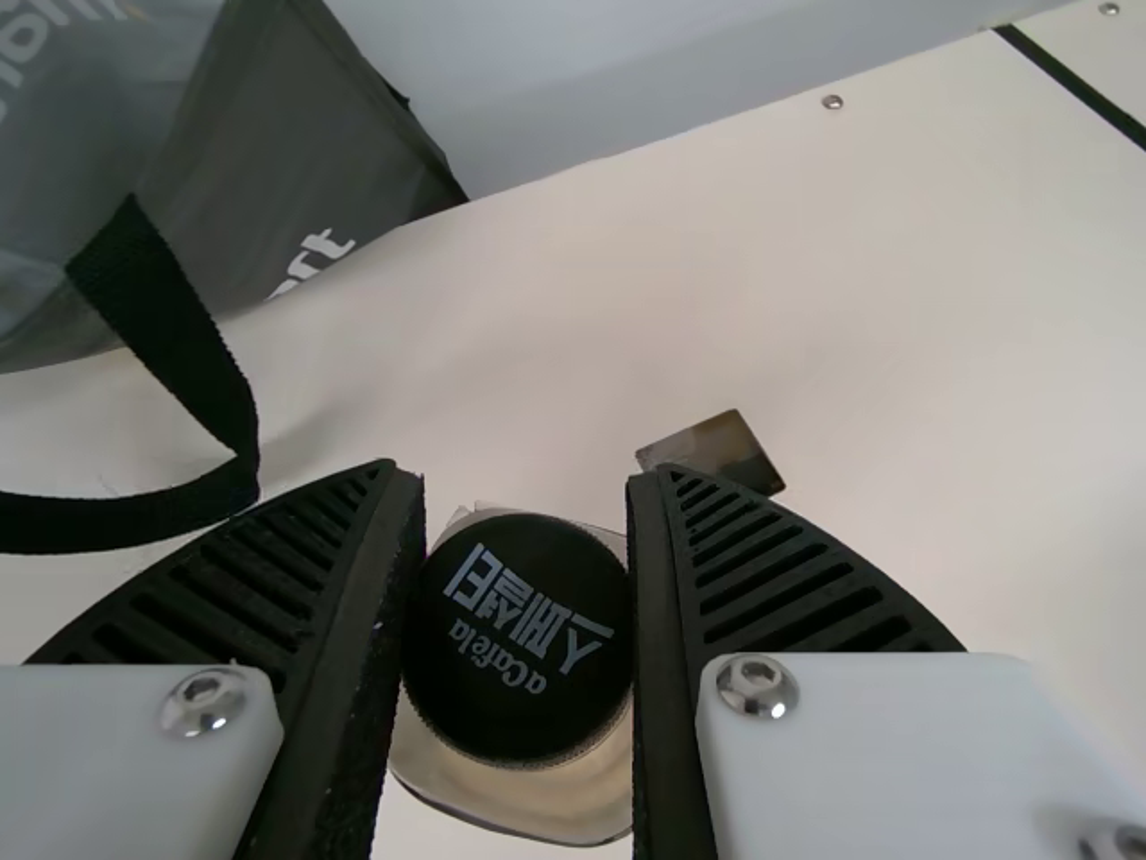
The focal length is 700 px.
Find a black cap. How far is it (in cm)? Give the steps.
Location: (520, 617)
Endpoints: (517, 515), (517, 764)
Span in the image = 764 - 515 = 249 px
True span ≈ 3.7 cm
Distance = focal length · true span / span in the image = 700 · 3.7 / 249 = 10.4 cm
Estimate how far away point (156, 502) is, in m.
0.298
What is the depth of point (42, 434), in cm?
36.8
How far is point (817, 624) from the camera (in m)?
0.084
